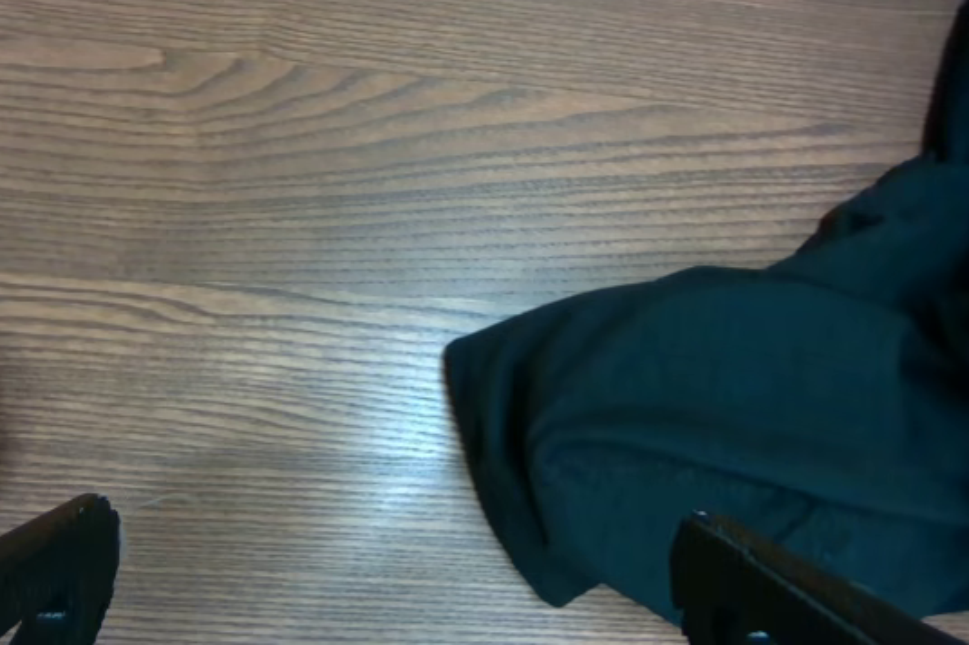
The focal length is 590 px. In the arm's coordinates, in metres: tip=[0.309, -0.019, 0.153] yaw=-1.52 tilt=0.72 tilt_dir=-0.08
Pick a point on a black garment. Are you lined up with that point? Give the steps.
Black garment: at (752, 394)
Going straight down, the gripper lands at: (352, 497)
Offset right in the image ≈ 0.178 m
Offset up in the image ≈ 0.046 m
Image right, in the arm's axes = (cos(yaw), sin(yaw)) = (cos(-1.52), sin(-1.52)) = (0.051, -0.999)
Image up, in the arm's axes = (-sin(yaw), cos(yaw)) = (0.999, 0.051)
Move = offset right × image right + offset up × image up = 0.178 × (0.051, -0.999) + 0.046 × (0.999, 0.051) = (0.055, -0.175) m
New position = tip + move = (0.309, -0.019) + (0.055, -0.175) = (0.364, -0.194) m
Distance to move = √(0.055² + (-0.175)²) = 0.183 m
Lined up (within 0.02 m)? 0.183 ≥ 0.02, so no
